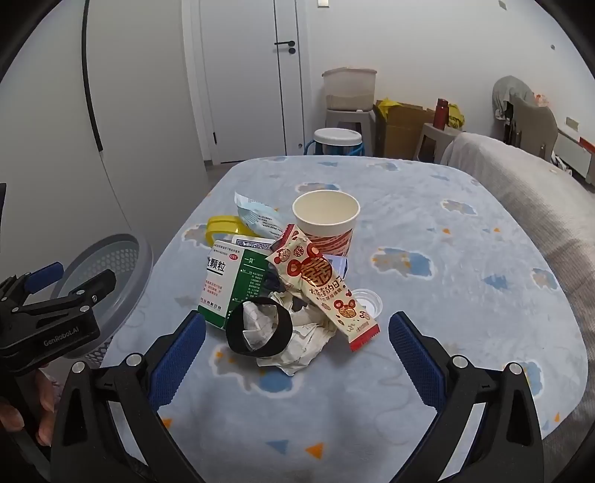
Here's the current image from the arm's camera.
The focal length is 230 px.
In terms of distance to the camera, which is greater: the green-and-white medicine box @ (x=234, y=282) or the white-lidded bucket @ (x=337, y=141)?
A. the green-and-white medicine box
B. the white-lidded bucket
B
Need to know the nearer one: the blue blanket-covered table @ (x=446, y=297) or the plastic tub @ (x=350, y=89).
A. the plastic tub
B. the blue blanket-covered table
B
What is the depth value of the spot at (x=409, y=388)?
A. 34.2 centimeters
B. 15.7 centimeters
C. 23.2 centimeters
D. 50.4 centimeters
B
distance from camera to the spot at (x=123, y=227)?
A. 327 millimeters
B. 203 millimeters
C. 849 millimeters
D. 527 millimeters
D
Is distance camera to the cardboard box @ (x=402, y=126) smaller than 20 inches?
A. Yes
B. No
B
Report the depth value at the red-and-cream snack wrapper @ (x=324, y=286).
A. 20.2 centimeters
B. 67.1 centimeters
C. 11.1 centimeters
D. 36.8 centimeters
A
